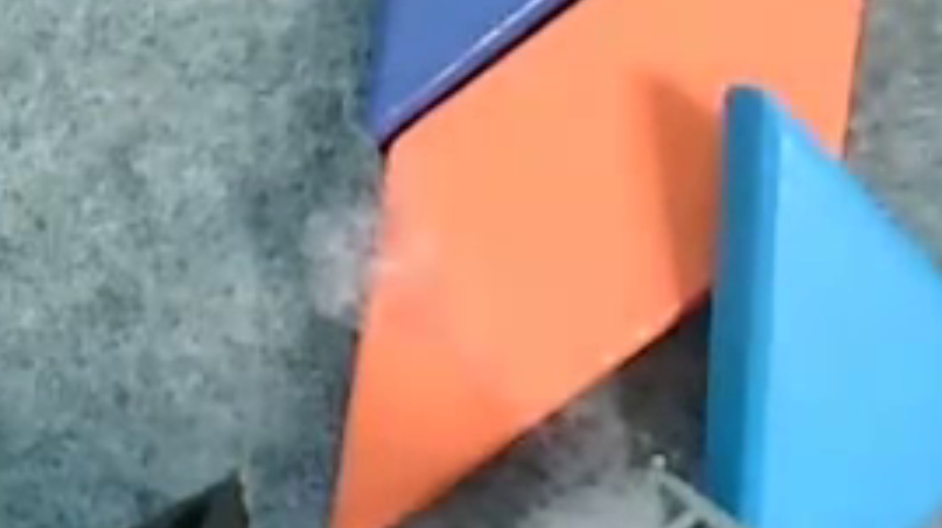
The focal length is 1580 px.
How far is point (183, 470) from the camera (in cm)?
13.8
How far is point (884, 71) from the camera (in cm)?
13.1
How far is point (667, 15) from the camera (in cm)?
12.5
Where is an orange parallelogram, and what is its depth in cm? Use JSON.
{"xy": [555, 197], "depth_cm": 12.5}
